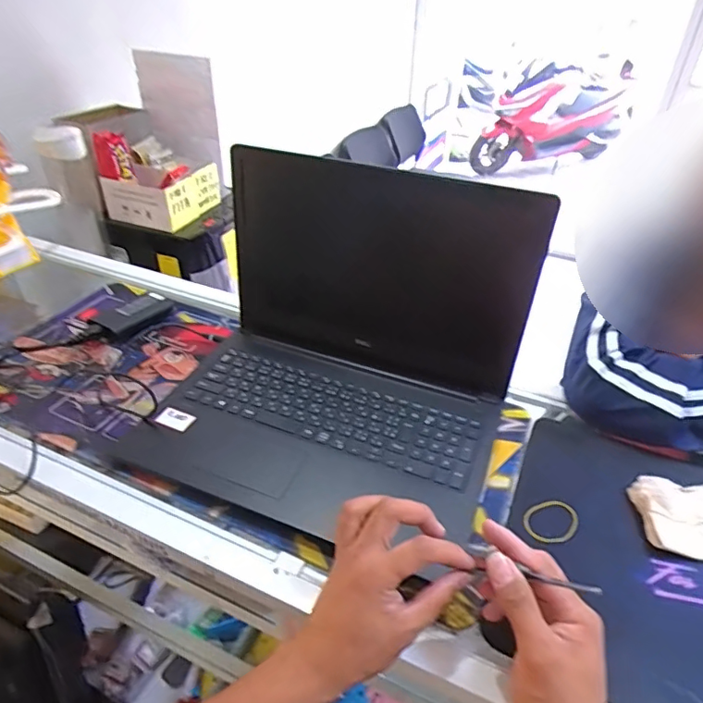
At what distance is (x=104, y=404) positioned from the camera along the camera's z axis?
0.600 metres

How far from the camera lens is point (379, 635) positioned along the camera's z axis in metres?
0.375

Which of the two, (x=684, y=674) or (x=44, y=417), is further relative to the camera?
(x=44, y=417)

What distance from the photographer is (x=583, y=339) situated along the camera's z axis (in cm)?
64.1

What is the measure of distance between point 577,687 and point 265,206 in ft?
1.821

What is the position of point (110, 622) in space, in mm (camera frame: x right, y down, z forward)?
(-510, 573, 1091)

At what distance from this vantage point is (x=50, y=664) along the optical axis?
82.2 centimetres

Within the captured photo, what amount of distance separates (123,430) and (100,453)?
3.5 centimetres

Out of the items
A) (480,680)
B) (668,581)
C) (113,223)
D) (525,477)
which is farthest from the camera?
(113,223)

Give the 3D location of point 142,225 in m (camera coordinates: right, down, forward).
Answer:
(-0.415, -0.251, 1.025)

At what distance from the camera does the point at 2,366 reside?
24.38 inches

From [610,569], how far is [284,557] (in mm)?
301

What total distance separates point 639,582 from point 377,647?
0.259 m

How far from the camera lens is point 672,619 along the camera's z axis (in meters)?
0.447

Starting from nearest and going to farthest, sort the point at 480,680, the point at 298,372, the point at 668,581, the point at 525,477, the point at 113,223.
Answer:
the point at 480,680 < the point at 668,581 < the point at 525,477 < the point at 298,372 < the point at 113,223

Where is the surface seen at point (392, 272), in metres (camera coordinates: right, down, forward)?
(0.052, -0.101, 0.656)

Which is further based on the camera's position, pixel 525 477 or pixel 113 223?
pixel 113 223

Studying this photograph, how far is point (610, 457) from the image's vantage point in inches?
22.85

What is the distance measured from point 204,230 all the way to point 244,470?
2.339ft

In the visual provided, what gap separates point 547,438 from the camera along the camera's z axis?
606mm

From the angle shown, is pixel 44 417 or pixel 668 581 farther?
pixel 44 417

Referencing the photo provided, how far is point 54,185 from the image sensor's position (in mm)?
827

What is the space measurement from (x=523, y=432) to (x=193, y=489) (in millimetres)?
378
